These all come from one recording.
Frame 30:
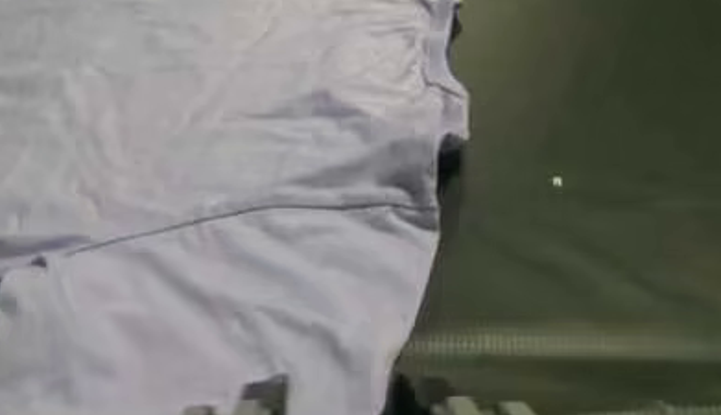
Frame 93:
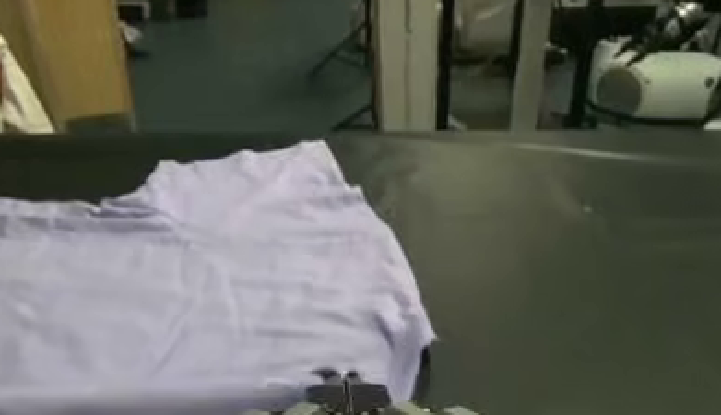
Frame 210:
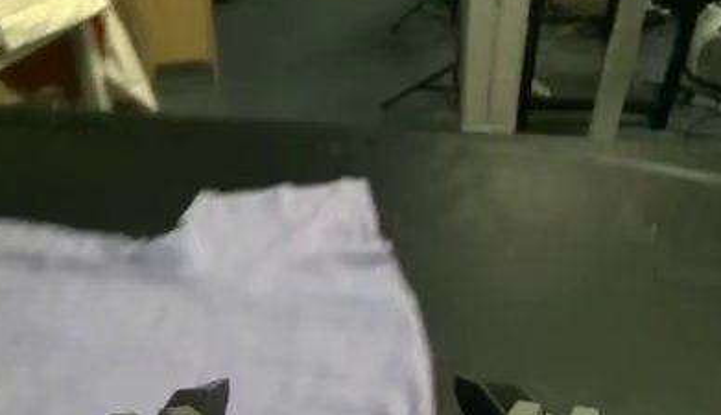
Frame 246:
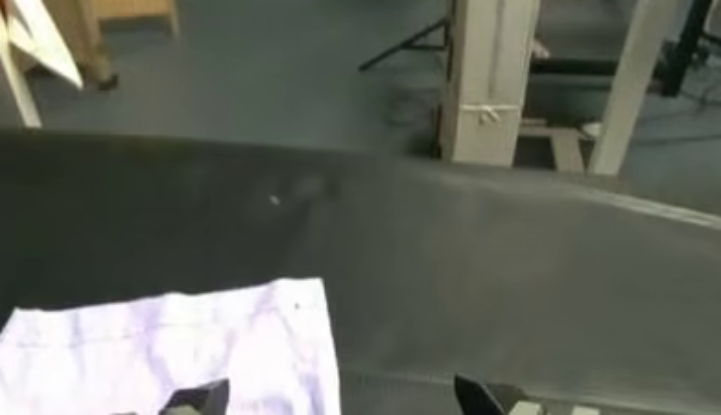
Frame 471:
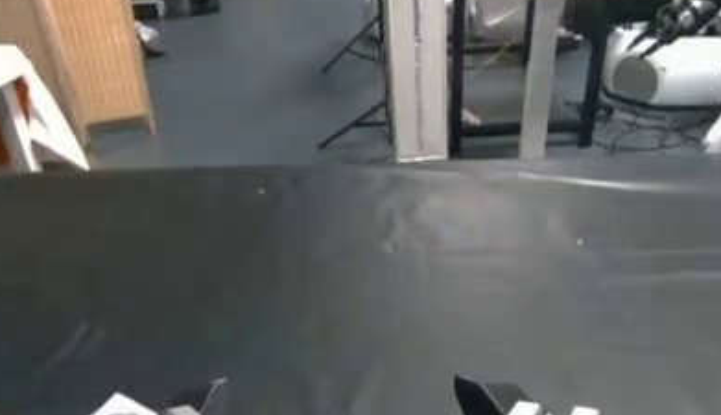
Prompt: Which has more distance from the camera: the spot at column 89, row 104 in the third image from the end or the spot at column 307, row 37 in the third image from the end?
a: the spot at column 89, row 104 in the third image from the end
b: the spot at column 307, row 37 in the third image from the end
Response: b

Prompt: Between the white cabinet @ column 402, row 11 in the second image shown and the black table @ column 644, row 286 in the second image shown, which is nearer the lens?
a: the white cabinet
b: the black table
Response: b

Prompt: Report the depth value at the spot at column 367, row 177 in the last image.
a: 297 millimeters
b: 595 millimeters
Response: b

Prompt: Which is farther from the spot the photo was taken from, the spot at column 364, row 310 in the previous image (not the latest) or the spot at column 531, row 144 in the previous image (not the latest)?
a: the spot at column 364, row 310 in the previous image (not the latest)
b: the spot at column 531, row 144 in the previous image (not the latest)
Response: b

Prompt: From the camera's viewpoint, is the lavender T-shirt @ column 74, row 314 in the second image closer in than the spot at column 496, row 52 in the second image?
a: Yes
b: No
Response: a

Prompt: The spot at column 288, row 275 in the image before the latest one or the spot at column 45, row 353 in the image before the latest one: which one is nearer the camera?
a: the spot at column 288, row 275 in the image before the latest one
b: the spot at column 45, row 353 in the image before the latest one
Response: b

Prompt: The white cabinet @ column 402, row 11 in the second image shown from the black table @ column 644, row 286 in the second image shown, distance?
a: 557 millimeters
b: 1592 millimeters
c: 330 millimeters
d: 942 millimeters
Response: d

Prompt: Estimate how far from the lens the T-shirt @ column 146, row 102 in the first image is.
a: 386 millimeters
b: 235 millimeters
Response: a

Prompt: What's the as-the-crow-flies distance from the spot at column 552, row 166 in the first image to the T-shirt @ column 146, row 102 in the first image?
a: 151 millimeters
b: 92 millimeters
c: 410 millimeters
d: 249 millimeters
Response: d

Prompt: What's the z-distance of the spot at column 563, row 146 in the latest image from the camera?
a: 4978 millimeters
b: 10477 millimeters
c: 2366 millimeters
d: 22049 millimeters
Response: c

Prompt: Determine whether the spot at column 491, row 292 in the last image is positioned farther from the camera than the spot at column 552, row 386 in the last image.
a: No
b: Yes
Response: b

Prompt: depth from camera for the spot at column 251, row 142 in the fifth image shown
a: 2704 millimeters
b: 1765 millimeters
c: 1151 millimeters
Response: a

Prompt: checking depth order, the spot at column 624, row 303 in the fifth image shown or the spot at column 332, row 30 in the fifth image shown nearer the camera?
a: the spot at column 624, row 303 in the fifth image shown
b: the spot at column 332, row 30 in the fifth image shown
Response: a

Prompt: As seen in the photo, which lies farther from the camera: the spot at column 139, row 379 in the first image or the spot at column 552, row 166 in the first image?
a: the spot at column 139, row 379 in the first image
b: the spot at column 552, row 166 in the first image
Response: b

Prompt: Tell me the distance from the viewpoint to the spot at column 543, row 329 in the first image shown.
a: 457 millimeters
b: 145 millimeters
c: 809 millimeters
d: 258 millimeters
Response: d

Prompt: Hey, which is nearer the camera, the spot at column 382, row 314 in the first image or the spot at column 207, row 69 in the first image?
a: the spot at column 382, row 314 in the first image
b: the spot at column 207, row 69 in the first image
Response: a

